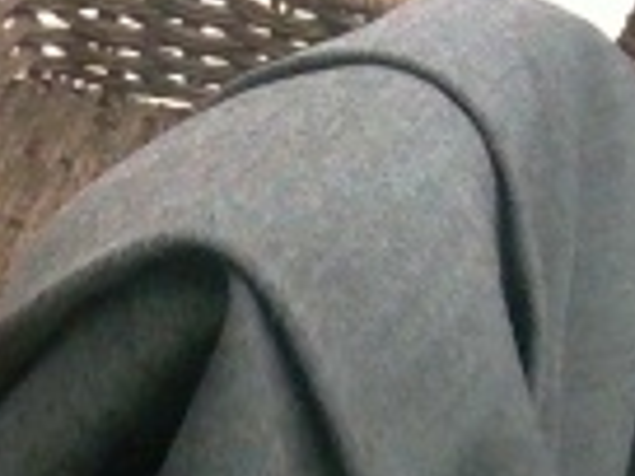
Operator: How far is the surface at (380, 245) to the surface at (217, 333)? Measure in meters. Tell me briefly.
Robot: The distance is about 0.019 meters.
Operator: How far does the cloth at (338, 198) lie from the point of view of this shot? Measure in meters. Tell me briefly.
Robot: 0.104 meters.
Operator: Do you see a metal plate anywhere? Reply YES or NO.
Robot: NO.
